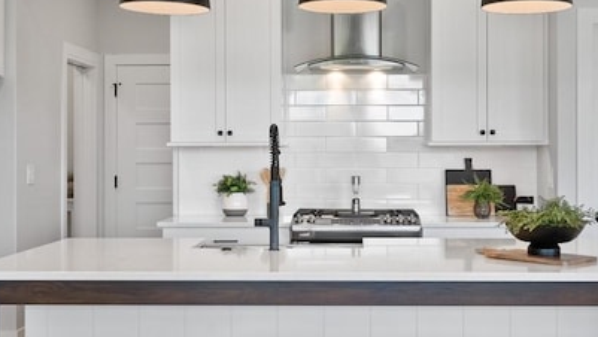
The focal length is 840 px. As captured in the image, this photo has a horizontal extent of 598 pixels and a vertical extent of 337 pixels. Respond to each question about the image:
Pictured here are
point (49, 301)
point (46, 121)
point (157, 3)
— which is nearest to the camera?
point (49, 301)

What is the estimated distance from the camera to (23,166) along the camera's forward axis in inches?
230

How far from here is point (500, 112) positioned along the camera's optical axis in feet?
17.2

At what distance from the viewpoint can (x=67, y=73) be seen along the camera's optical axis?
6897 mm

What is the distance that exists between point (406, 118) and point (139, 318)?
2.86 m

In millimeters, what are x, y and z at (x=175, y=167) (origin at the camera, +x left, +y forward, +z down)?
(838, 5742, -5)

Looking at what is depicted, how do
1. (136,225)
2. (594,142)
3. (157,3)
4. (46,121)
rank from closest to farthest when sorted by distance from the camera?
1. (157,3)
2. (594,142)
3. (46,121)
4. (136,225)

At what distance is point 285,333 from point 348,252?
0.40 meters

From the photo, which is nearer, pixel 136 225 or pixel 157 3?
pixel 157 3

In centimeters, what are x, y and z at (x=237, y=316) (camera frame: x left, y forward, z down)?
(24, 328, 58)

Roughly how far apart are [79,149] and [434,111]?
331 centimetres

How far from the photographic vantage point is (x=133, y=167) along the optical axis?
24.0 feet

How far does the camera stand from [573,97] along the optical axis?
5037 millimetres

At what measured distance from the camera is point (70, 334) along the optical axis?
3.33 metres

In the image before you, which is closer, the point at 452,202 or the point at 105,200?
the point at 452,202

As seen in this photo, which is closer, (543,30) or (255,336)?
(255,336)

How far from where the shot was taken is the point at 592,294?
8.91 feet

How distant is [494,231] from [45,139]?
3290 millimetres

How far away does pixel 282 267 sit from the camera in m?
2.88

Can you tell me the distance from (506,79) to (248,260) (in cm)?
276

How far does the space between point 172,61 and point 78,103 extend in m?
2.04

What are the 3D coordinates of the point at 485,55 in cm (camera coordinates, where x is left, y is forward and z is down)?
(-117, 524, -71)

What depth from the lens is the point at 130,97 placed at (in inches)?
286
